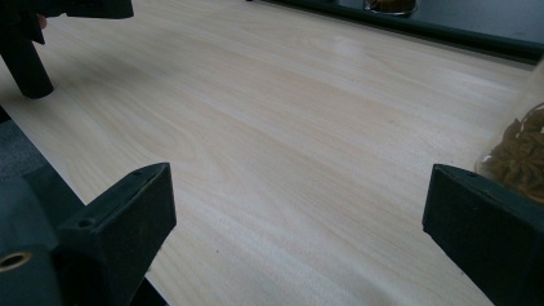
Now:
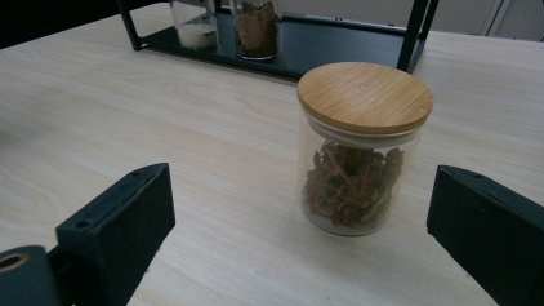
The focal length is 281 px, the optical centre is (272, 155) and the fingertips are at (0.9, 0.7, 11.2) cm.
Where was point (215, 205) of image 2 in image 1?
[369, 169]
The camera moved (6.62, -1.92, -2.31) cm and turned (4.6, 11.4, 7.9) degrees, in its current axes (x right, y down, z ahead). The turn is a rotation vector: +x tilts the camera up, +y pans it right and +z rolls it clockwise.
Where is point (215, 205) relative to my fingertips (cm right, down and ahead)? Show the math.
Same point in image 1: (369, 169)
Lens distortion: small
With the camera's turn undone = (369, 169) rotated by (-4.6, -11.4, -7.9) degrees = (313, 181)
Parallax in x = 313 - 215 = 98 px
Pixels from centre = 313 - 272 = 41 px
Depth = (focal length * move right - pixels from centre * move ahead) / parallax = (281 * 6.62 - 41 * (-2.31)) / 98 = (1860.22 - (-94.71)) / 98 = 1954.93 / 98 = 19.9 cm
Right of the camera = (x - centre x) * depth / focal length = (215 - 272) * 19.9 / 281 = -4.0 cm
Down from the camera = (y - centre y) * depth / focal length = (205 - 155) * 19.9 / 281 = 3.5 cm
Offset = (right, down, depth) - fingertips = (-4.0, 3.5, 19.9) - (0.9, 0.7, 11.2) = (-4.9, 2.8, 8.7) cm
Between the fingers? no
